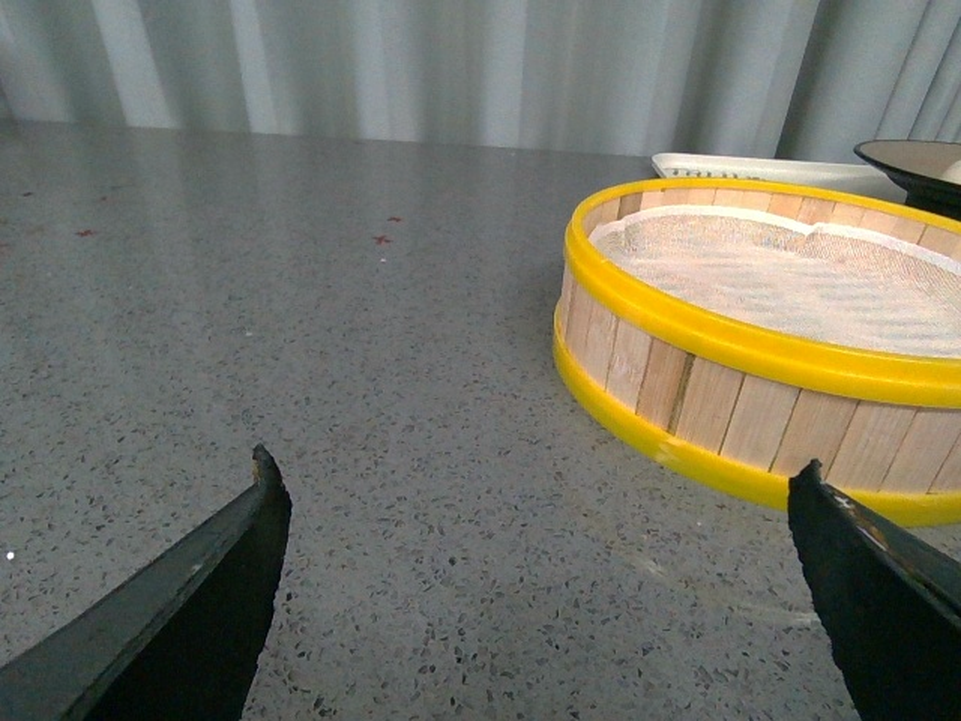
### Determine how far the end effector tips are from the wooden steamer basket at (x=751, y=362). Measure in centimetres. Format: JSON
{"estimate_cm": 12.7}

